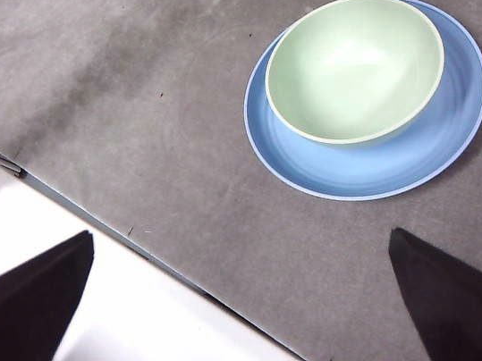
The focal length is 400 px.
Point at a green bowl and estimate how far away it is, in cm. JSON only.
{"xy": [354, 70], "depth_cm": 38.4}
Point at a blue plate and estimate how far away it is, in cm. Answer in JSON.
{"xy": [384, 169], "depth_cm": 33.1}
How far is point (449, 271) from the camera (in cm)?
9.3
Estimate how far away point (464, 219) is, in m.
0.299
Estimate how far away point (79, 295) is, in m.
0.115
